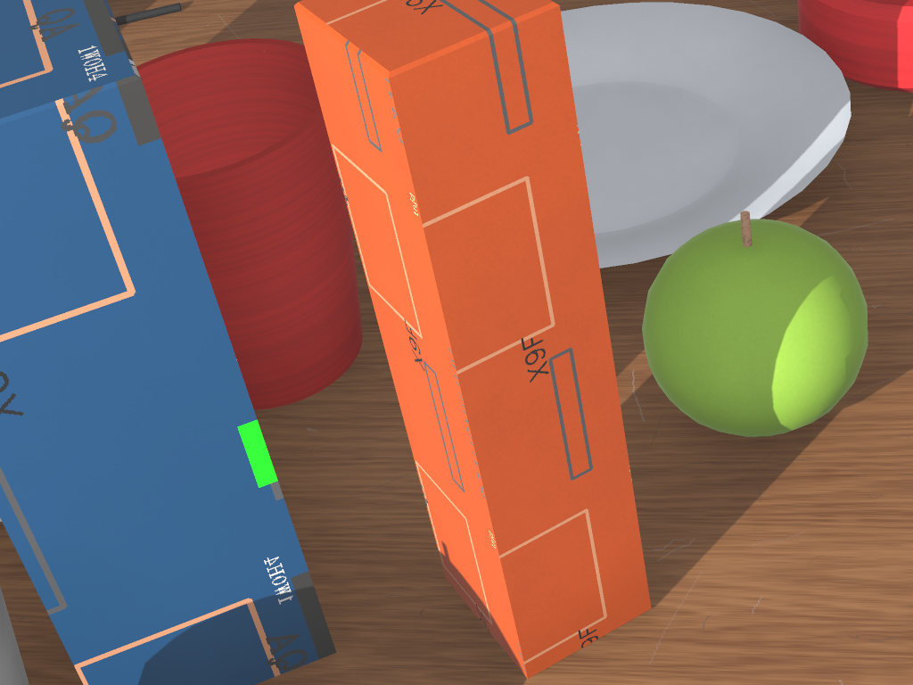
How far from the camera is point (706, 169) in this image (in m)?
0.554

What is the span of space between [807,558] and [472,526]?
0.094 metres

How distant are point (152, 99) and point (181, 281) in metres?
0.179

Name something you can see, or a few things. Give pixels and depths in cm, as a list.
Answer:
- box [489, 303]: 32.7 cm

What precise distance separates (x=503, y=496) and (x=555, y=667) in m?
0.062

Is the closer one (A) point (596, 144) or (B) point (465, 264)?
(B) point (465, 264)

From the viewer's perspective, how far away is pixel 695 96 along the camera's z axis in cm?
59.5

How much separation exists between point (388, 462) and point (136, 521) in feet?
0.380

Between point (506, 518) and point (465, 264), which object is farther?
point (506, 518)

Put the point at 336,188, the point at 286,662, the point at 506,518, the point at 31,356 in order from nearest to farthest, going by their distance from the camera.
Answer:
the point at 31,356 < the point at 506,518 < the point at 286,662 < the point at 336,188

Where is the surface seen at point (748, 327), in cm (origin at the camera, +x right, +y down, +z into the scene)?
(7.7, -0.4, 41.1)

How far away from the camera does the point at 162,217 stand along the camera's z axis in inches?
12.82

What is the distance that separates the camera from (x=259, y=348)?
18.88 inches

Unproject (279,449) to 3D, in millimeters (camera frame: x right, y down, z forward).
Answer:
(-54, 33, 482)

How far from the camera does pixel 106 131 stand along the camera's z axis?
0.311 metres

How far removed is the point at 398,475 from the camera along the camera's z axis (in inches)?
18.21

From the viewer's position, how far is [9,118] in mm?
304

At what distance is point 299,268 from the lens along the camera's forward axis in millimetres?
467
